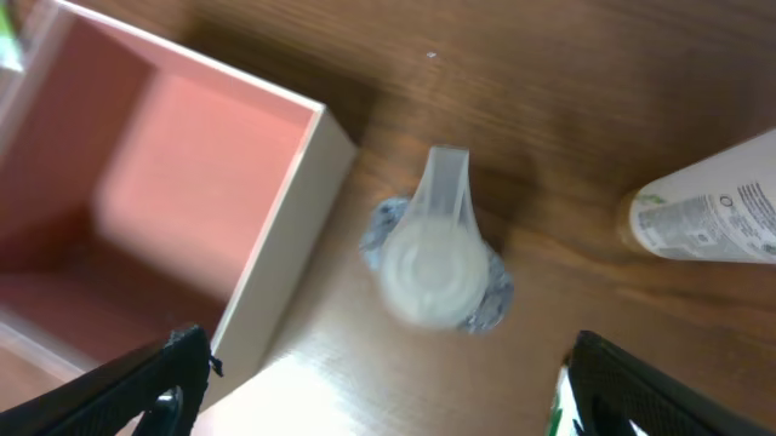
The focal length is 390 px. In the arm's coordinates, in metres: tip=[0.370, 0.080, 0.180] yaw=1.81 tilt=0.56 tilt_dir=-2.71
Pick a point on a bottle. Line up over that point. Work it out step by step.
Bottle: pixel (699, 217)
Spot straight below the gripper: (416, 297)
Gap right in the image ~ 0.137 m
Gap up in the image ~ 0.046 m
Image right, in the arm's axes = (cos(yaw), sin(yaw)) = (cos(1.81), sin(1.81)) = (-0.237, 0.972)
Image up, in the arm's axes = (-sin(yaw), cos(yaw)) = (-0.972, -0.237)
Move = gap right * image right + gap up * image up = 0.137 * (-0.237, 0.972) + 0.046 * (-0.972, -0.237) = (-0.077, 0.122) m
Goal = tip + move = (0.370, 0.080) + (-0.077, 0.122) = (0.293, 0.202) m
Length of the move = sqrt((-0.077)**2 + 0.122**2) = 0.144 m
Lined up already (within 0.02 m)? 0.144 >= 0.02, so no
